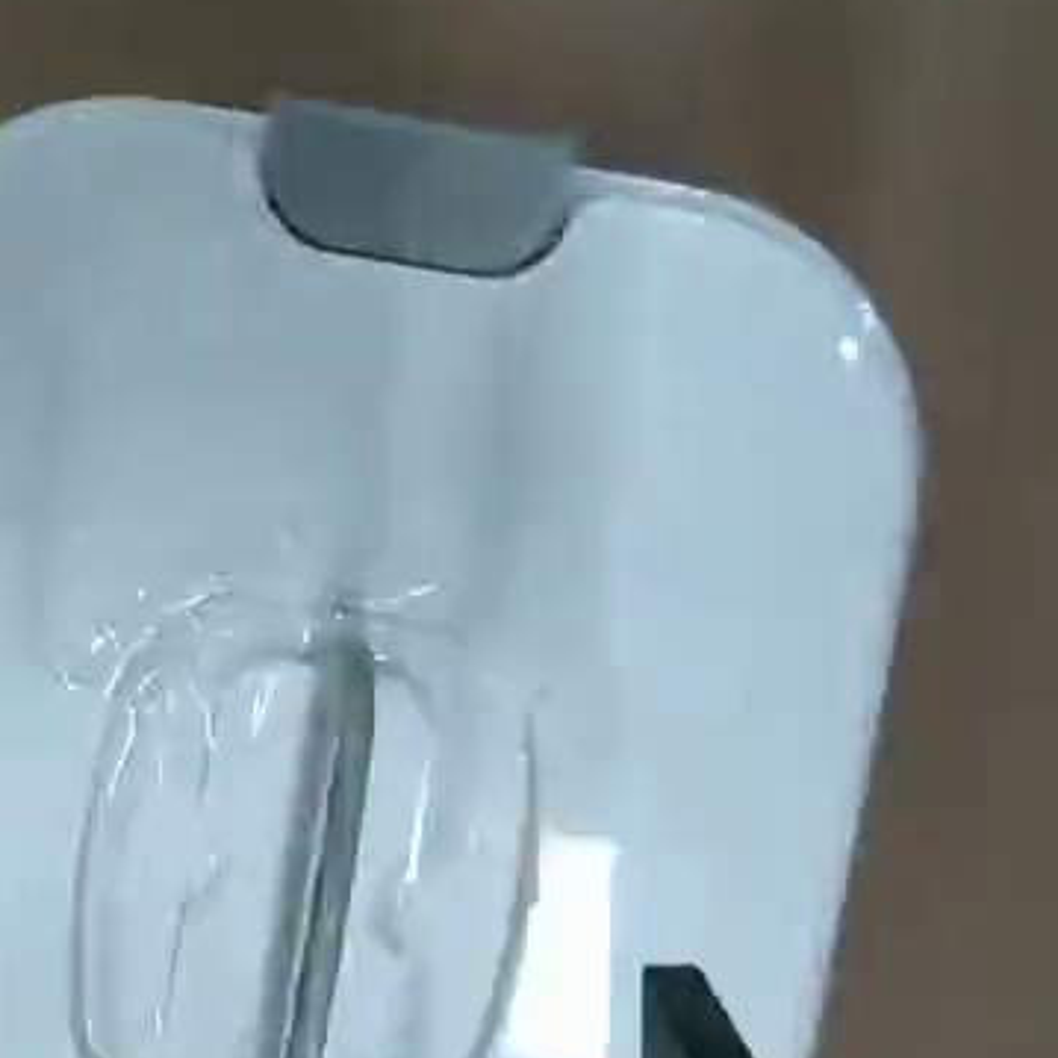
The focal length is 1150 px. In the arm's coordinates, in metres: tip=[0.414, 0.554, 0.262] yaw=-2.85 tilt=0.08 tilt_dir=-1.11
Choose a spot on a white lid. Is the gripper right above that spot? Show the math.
White lid: pixel (632, 452)
Going straight down, the gripper lands at: (348, 800)
Offset right in the image: about 0.063 m
Offset up in the image: about 0.076 m
Image right, in the arm's axes = (cos(yaw), sin(yaw)) = (cos(-2.85), sin(-2.85)) = (-0.958, -0.287)
Image up, in the arm's axes = (-sin(yaw), cos(yaw)) = (0.287, -0.958)
Move = offset right * image right + offset up * image up = 0.063 * (-0.958, -0.287) + 0.076 * (0.287, -0.958) = (-0.039, -0.091) m
New position = tip + move = (0.414, 0.554) + (-0.039, -0.091) = (0.375, 0.463) m
Length of the move = sqrt((-0.039)^2 + (-0.091)^2) = 0.099 m
Lined up (within 0.02 m)? 0.099 >= 0.02, so no
